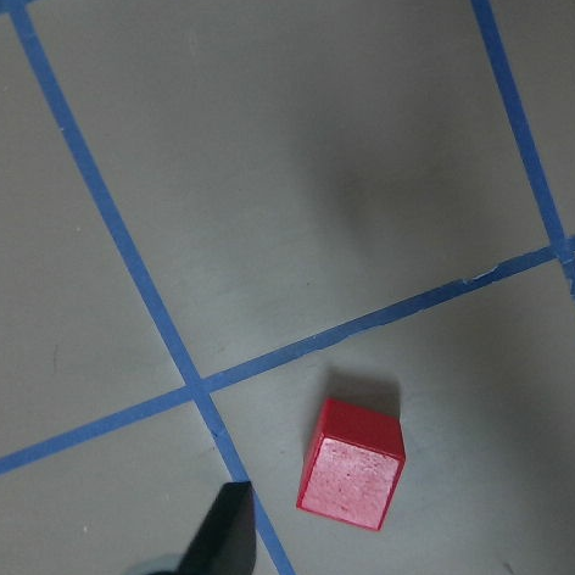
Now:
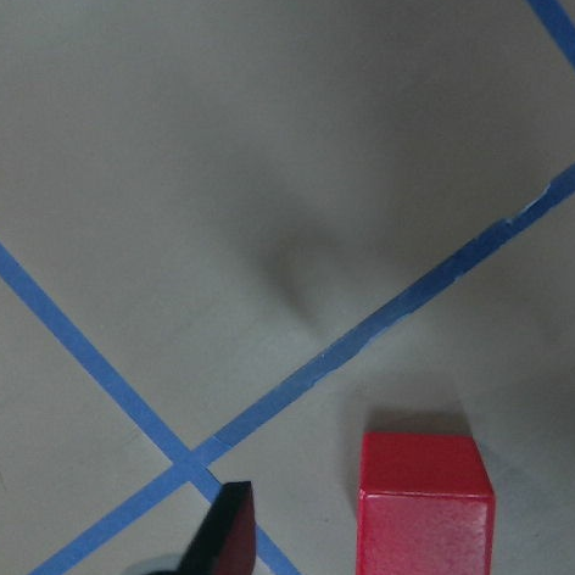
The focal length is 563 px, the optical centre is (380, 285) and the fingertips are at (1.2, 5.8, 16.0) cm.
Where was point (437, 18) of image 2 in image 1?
[456, 137]
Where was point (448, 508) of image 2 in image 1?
[374, 458]
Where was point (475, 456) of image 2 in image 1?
[398, 431]
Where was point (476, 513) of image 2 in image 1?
[391, 466]
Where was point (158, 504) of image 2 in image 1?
[166, 411]
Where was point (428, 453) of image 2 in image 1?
[368, 422]
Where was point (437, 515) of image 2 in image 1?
[365, 461]
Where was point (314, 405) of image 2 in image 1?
[298, 370]
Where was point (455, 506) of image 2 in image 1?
[378, 458]
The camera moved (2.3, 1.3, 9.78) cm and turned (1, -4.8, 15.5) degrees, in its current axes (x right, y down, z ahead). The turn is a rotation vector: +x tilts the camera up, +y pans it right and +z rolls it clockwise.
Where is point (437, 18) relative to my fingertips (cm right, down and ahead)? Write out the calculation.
Same point in image 1: (456, 137)
Lens distortion: small
Without the rotation = (456, 137) rotated by (-1, 4.8, -15.5) degrees = (462, 124)
Shift in y = 124 − 18 = 106 px
Pixels from centre = 124 − 285 = -161 px
Depth = (focal length × move down − pixels from centre × move ahead) / shift = (563 × 1.3 − (-161) × 9.78) / 106 = (731.9 − (-1574.58)) / 106 = 2306.48 / 106 = 21.8 cm
Right of the camera = (x − centre x) × depth / focal length = (437 − 380) × 21.8 / 563 = 2.2 cm
Down from the camera = (y − centre y) × depth / focal length = (18 − 285) × 21.8 / 563 = -10.3 cm
From the fingertips = (right, down, depth) − fingertips = (2.2, -10.3, 21.8) − (1.2, 5.8, 16.0) = (1.0, -16.1, 5.8) cm
Between the fingers? no
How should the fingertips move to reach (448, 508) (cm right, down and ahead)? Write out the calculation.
Same point in image 1: (374, 458)
Lens distortion: small
Without the rotation = (374, 458) rotated by (-1, 4.8, -15.5) degrees = (469, 459)
Shift in y = 459 − 508 = -49 px
Pixels from centre = 459 − 285 = 174 px
Depth = (focal length × move down − pixels from centre × move ahead) / shift = (563 × 1.3 − 174 × 9.78) / (-49) = (731.9 − 1701.72) / (-49) = -969.82 / (-49) = 19.8 cm
Right of the camera = (x − centre x) × depth / focal length = (448 − 380) × 19.8 / 563 = 2.4 cm
Down from the camera = (y − centre y) × depth / focal length = (508 − 285) × 19.8 / 563 = 7.8 cm
From the fingertips = (right, down, depth) − fingertips = (2.4, 7.8, 19.8) − (1.2, 5.8, 16.0) = (1.2, 2.0, 3.8) cm
Between the fingers? no
